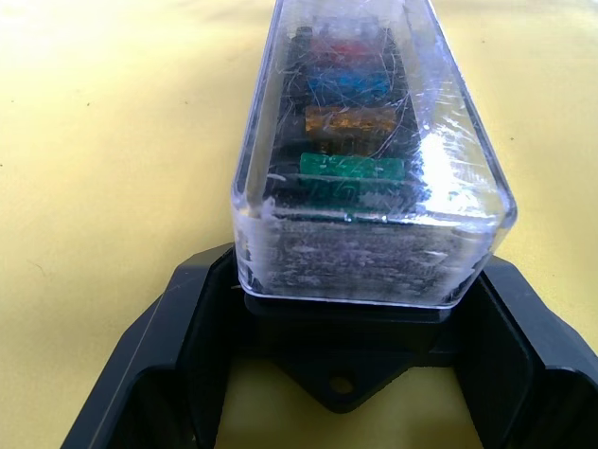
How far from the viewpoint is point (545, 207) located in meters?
0.11

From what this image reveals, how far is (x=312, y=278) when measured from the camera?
0.204 ft

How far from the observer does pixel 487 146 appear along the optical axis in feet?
0.22

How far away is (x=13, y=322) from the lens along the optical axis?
0.299 feet

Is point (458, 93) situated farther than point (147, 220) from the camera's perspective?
No

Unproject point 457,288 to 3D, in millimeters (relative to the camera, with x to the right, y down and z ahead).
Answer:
(27, 11, 63)

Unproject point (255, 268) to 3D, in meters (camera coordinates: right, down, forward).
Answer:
(-0.007, 0.007, 0.061)

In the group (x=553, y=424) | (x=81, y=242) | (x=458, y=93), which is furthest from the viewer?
(x=81, y=242)

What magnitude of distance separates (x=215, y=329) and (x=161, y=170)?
74mm

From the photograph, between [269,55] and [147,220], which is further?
[147,220]

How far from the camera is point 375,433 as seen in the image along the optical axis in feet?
0.26

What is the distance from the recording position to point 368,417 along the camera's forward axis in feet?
0.26

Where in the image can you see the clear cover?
(370, 140)

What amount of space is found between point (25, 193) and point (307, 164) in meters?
0.11

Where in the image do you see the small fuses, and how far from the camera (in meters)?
[351,168], 0.061 meters

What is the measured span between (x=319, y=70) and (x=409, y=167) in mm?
38

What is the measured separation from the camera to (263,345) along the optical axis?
0.07 metres

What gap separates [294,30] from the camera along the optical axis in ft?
0.32
